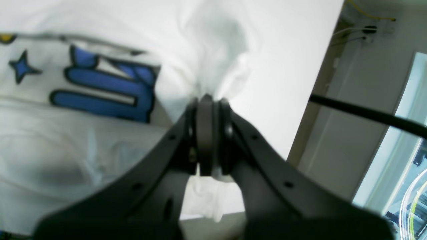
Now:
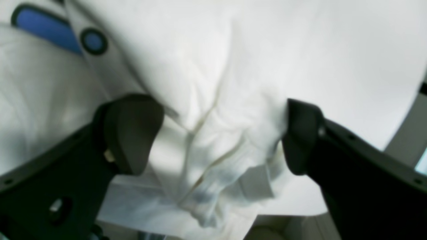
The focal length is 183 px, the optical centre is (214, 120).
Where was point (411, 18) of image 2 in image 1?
[284, 68]
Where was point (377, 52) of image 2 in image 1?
[266, 93]
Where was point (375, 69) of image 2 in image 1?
[270, 103]
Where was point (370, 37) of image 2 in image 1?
[258, 85]
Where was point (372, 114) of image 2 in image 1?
[279, 131]
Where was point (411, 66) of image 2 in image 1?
[296, 96]
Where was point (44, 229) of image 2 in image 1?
on the gripper
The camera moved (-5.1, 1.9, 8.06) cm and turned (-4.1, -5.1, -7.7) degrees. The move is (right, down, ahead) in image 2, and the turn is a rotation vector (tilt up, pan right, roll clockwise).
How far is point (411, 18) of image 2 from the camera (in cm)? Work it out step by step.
Match in image 1: (284, 68)
Lens distortion: too large to triangulate
Estimated depth ≈ 16.7 cm
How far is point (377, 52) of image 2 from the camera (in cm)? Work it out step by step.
Match in image 1: (266, 93)
Lens distortion: small
With the camera's turn undone = (266, 93) rotated by (4.1, 5.1, 7.7) degrees = (289, 87)
Disparity in x = 289 − 377 = -88 px
Pixels from centre = 289 − 214 = 75 px
Depth = (focal length × move right − pixels from centre × move ahead) ÷ disparity = (183 × (-5.1) − 75 × 8.06) ÷ (-88) = (-933.3 − 604.5) ÷ (-88) = -1537.8 ÷ (-88) = 17.5 cm
